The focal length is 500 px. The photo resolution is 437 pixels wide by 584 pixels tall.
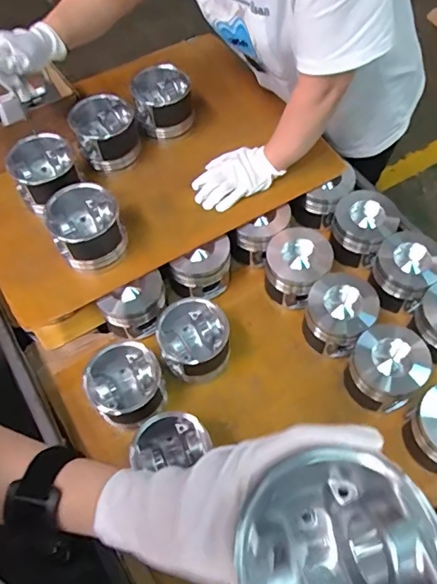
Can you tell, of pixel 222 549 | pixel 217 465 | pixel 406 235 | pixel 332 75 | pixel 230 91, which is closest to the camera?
pixel 222 549

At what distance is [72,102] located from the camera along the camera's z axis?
90.9 cm

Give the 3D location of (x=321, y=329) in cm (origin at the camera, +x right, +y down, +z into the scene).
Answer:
(17.0, 6.2, 81.6)

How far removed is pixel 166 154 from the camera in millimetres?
971

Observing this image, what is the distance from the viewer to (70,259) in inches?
32.32

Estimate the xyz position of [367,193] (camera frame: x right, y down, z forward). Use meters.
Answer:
(0.274, -0.180, 0.898)

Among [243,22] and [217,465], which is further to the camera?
[243,22]

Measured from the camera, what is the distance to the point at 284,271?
0.87m

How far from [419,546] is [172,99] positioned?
85.7 centimetres

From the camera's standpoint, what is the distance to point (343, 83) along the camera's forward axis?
713 mm

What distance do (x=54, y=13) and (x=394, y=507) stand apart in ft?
2.86

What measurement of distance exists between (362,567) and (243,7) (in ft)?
2.33

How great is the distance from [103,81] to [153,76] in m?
0.18

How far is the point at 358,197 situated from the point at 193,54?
1.626 ft

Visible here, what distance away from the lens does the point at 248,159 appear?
895mm

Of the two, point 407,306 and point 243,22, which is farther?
point 407,306

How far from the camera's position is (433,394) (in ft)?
2.35

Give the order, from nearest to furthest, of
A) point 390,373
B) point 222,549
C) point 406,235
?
point 222,549, point 390,373, point 406,235

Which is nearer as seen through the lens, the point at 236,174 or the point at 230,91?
the point at 236,174

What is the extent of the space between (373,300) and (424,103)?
1.94 m

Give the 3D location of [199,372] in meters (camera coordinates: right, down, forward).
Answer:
(-0.029, 0.128, 0.792)

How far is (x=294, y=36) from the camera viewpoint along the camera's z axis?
0.68 metres

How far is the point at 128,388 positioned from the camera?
812 mm
